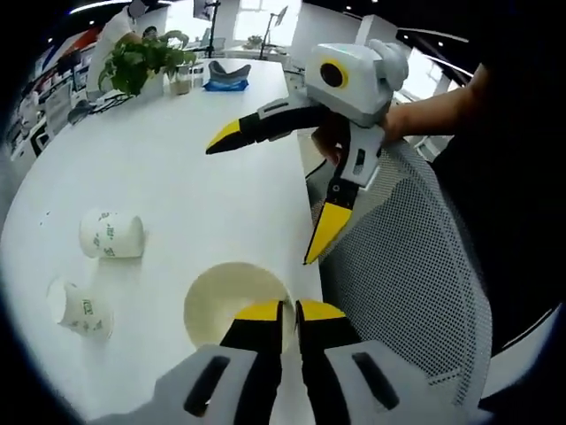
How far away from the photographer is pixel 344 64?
104mm

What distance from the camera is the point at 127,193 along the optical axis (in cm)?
24.0

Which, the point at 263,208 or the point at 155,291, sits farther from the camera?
the point at 263,208

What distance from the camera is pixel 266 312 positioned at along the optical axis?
91 millimetres

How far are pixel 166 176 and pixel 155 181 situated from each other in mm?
24

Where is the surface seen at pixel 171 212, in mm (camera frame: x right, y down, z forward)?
(-173, 1, 242)

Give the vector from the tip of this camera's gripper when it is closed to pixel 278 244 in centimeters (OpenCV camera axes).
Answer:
(-1.0, -0.6, 12.9)

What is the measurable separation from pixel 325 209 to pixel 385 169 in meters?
0.176

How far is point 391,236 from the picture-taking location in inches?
9.06

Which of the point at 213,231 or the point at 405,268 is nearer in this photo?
the point at 405,268

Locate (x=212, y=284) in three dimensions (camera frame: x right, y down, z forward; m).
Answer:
(-0.050, 0.049, 0.113)

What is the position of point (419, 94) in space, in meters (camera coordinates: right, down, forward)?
(3.293, -2.916, 3.067)

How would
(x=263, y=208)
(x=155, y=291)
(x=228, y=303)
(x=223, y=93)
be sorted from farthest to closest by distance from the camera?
(x=223, y=93), (x=263, y=208), (x=155, y=291), (x=228, y=303)

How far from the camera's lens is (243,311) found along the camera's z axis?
88 mm

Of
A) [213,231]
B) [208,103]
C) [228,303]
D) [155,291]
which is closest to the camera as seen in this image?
[228,303]

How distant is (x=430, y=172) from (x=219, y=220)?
0.292 meters

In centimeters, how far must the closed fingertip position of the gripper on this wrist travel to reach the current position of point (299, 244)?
13.8

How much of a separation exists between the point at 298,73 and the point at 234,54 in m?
2.098

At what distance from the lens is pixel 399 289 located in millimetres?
188

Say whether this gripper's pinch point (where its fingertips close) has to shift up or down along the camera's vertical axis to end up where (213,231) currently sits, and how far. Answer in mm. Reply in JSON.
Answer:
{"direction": "up", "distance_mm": 24}

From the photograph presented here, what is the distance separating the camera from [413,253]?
0.621 feet

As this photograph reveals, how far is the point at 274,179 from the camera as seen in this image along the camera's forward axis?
0.331 metres

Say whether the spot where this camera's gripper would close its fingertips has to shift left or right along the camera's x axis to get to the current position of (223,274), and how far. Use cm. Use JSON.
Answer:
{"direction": "left", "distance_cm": 4.0}

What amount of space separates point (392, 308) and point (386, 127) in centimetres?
21.1

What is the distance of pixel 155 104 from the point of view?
458 millimetres

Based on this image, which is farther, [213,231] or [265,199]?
[265,199]

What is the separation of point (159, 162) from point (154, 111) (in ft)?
1.052
